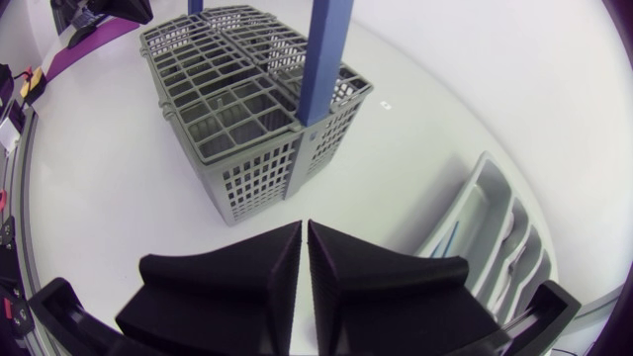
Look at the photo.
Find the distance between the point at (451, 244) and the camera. The estimated depth of the point at (451, 244) from the camera is 23.9 cm.
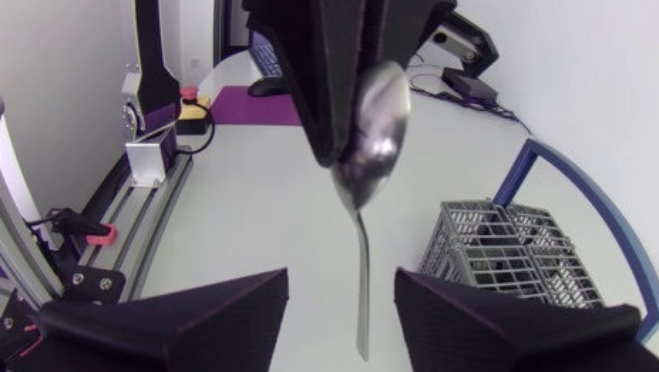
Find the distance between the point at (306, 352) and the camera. The estimated depth of the point at (306, 352) from the camera is 29.0 cm.
